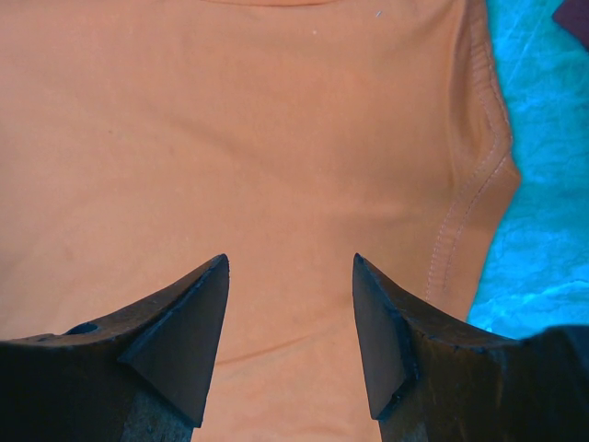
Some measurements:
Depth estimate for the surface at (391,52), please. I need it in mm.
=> 186
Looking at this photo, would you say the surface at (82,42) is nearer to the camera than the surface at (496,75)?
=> no
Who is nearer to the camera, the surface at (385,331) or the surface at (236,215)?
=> surface at (385,331)
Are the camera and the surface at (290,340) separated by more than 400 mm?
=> no
